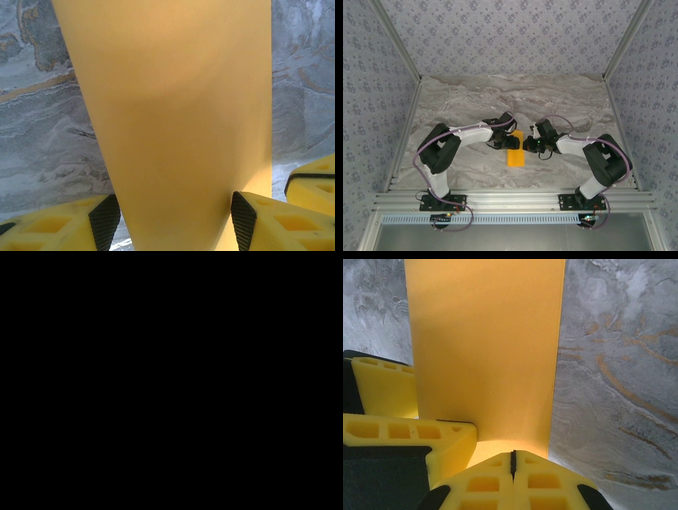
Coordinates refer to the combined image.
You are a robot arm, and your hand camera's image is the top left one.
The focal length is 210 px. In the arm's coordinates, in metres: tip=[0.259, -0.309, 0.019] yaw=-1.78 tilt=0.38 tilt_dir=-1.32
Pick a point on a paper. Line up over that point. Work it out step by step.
Paper: pixel (173, 104)
Where the gripper would land: (172, 202)
Gap right in the picture ≈ 0.001 m
Gap up in the picture ≈ 0.045 m
Picture right, in the arm's axes = (cos(yaw), sin(yaw)) = (cos(-1.78), sin(-1.78)) = (-0.208, -0.978)
Picture up, in the arm's axes = (-sin(yaw), cos(yaw)) = (0.978, -0.208)
Move = gap right * picture right + gap up * picture up = 0.001 * (-0.208, -0.978) + 0.045 * (0.978, -0.208) = (0.044, -0.010) m
Goal = tip + move = (0.259, -0.309) + (0.044, -0.010) = (0.303, -0.319) m
Distance to move = sqrt(0.044^2 + (-0.010)^2) = 0.045 m
Lined up already (within 0.02 m)? 0.045 >= 0.02, so no
